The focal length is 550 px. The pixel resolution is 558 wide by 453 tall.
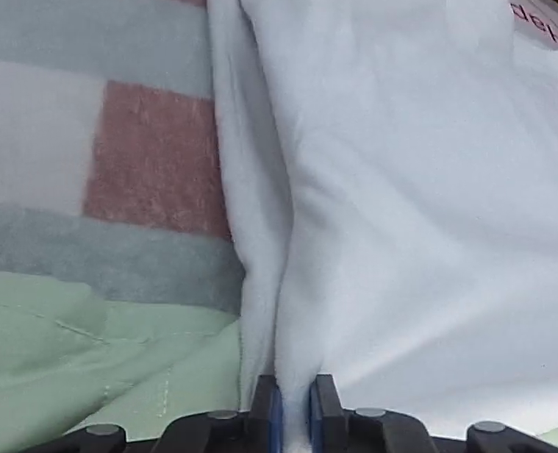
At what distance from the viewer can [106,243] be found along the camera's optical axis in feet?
0.648

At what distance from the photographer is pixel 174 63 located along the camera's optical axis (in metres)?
0.248

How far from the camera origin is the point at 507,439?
91 millimetres

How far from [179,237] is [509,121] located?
0.207 metres

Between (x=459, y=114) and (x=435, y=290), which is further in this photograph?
(x=459, y=114)

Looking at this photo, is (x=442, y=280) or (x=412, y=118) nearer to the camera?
(x=442, y=280)

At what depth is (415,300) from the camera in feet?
0.653

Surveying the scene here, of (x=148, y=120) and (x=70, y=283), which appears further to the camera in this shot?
(x=148, y=120)

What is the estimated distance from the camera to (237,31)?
0.826ft

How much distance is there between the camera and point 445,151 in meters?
0.259

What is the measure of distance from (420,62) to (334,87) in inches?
2.97

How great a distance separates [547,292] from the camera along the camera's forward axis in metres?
0.243

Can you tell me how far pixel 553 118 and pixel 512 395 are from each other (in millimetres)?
225

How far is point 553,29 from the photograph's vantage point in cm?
48.6

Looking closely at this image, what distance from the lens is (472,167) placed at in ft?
0.869

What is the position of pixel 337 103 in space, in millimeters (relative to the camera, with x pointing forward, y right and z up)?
(232, 25, 53)

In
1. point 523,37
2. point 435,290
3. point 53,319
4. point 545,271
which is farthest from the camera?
point 523,37

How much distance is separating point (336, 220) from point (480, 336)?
0.078 meters

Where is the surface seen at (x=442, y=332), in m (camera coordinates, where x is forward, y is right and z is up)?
(0.200, 0.062, -0.039)

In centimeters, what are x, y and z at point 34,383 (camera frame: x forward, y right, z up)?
(14.9, -7.3, -4.6)

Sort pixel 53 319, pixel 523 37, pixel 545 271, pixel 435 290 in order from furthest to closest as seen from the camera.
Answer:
pixel 523 37 > pixel 545 271 > pixel 435 290 > pixel 53 319

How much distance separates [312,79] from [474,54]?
0.152 meters

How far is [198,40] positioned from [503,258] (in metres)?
0.179
